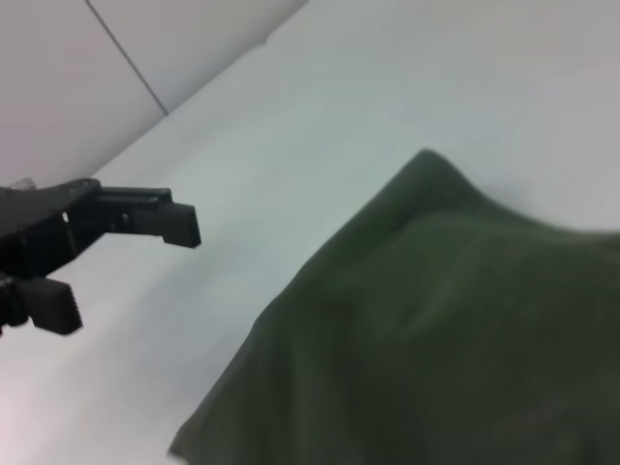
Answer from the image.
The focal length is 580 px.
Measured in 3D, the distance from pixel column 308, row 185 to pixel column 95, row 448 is 25 centimeters.
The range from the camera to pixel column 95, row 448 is 38 centimeters.
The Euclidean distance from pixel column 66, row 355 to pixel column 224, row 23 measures 53 centimeters.
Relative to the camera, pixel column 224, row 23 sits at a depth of 82 centimeters.
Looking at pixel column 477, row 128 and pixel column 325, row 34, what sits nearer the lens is pixel column 477, row 128.
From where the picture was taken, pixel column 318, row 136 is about 54 centimeters away.
